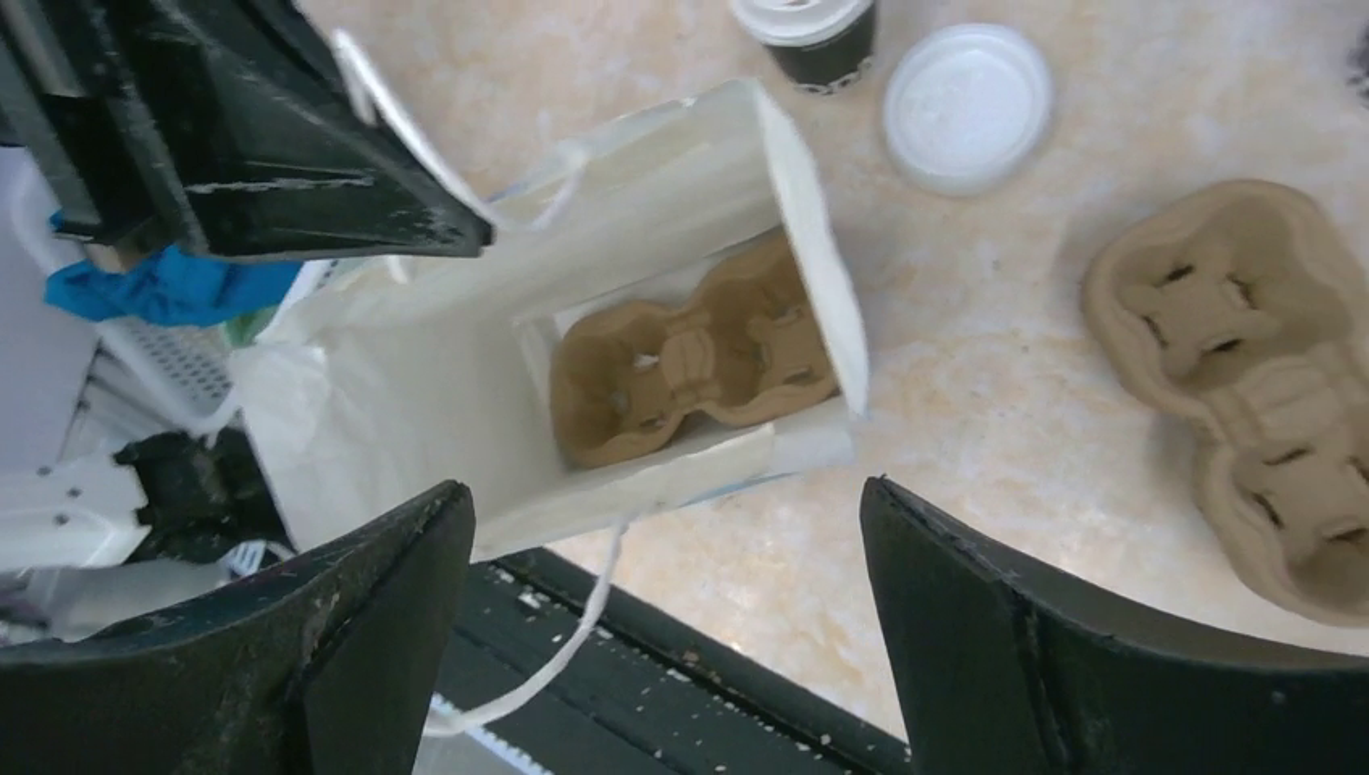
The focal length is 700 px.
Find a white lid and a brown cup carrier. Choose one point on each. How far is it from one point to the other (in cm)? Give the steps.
White lid: at (967, 97), depth: about 41.5 cm
Brown cup carrier: at (1224, 289), depth: about 37.1 cm
Gap in the image plane: about 17.1 cm
Depth gap = 41.5 - 37.1 = 4.4 cm
Straight-line distance = sqrt(gap in the image plane^2 + depth gap^2) = sqrt(17.1^2 + 4.4^2) = 17.7 cm
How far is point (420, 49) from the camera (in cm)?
60.4
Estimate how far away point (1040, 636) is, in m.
0.077
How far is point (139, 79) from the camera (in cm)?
17.1
